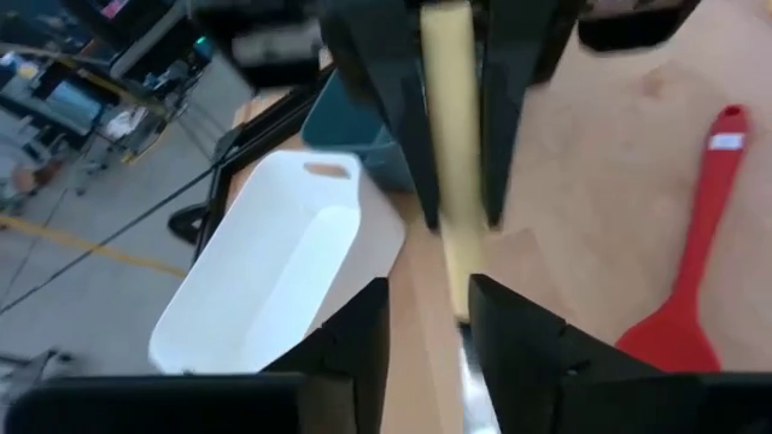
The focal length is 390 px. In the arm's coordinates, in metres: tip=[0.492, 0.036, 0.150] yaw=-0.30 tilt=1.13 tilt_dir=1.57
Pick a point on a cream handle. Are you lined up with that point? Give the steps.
Cream handle: pixel (449, 158)
Going straight down, the gripper lands at: (559, 408)
Offset right in the image ≈ 0.014 m (measured parallel to the ground, though from here the point appears left of the landing spot)
Offset up in the image ≈ 0.041 m
Image right, in the arm's axes = (cos(yaw), sin(yaw)) = (cos(-0.30), sin(-0.30)) = (0.955, -0.296)
Image up, in the arm's axes = (-sin(yaw), cos(yaw)) = (0.296, 0.955)
Move = offset right × image right + offset up × image up = 0.014 × (0.955, -0.296) + 0.041 × (0.296, 0.955) = (0.026, 0.035) m
Target = tip + move = (0.492, 0.036) + (0.026, 0.035) = (0.518, 0.071) m
Length of the move = √(0.026² + 0.035²) = 0.044 m
Lined up (within 0.02 m)? 0.044 ≥ 0.02, so no
